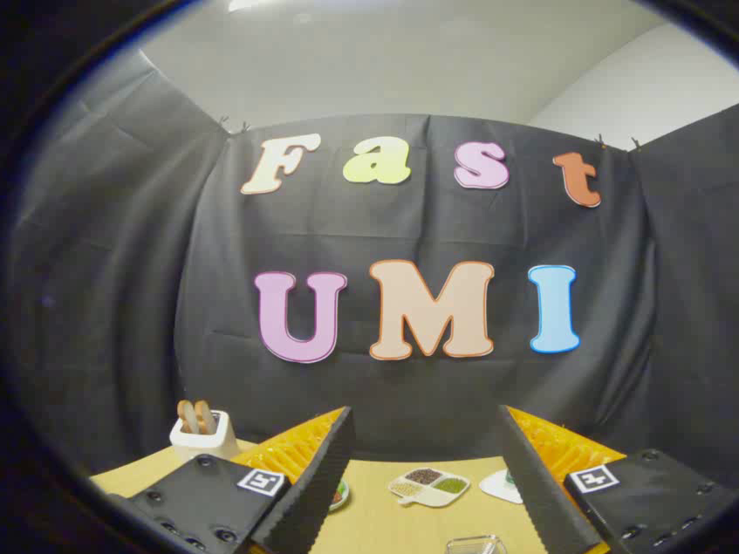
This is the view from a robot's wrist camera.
Input: Any idea how far the spot at pixel (387, 99) is from the spot at pixel (352, 95)? I need it in centimeters. Reply in plain English.
Output: Close to 25.4 cm.
Input: Any idea how far the spot at pixel (444, 500) is from the spot at pixel (387, 100)? I need it in centimeters. Reply in plain English.
Output: Close to 233.1 cm.
Input: Any idea how far the spot at pixel (297, 122) is from the spot at pixel (298, 285)? I need it in centimeters. Reply in plain English.
Output: Close to 80.6 cm.
Input: distance from camera to the spot at pixel (387, 100)? I need it in centimeters. Reply in plain English.
Output: Its depth is about 165.9 cm.
Input: what depth is the spot at pixel (352, 95) at
I need it in centimeters. Reply in plain English.
Output: I'd estimate 163.0 cm.
Input: I'd like to know which is nearer the camera: the spot at pixel (444, 500) or the spot at pixel (387, 99). Reply in plain English.
Output: The spot at pixel (444, 500), I think.
Input: what depth is the spot at pixel (385, 208) at
I need it in centimeters. Reply in plain English.
Output: I'd say 84.1 cm.
Input: From the camera, how far is the spot at pixel (298, 285)? I need it in centimeters. Reply in plain English.
Output: About 82.3 cm from the camera.
